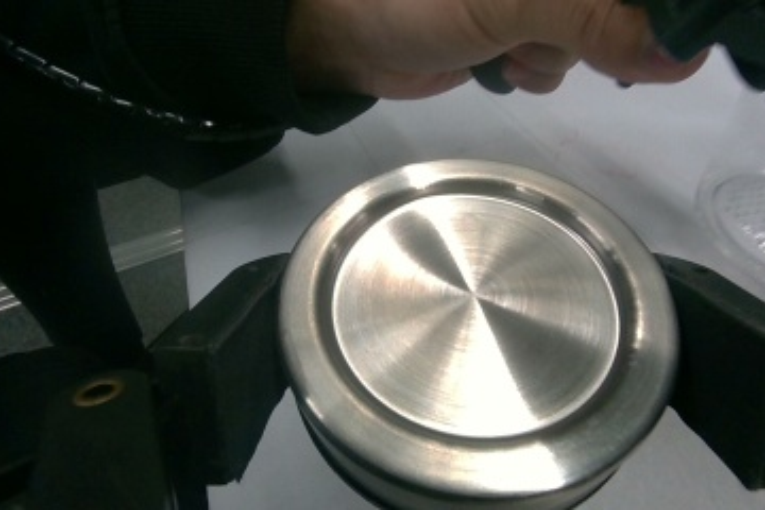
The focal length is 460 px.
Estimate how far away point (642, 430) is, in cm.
6.4
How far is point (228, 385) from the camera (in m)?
0.064
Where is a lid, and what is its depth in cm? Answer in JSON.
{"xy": [479, 326], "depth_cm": 7.4}
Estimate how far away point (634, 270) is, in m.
0.077
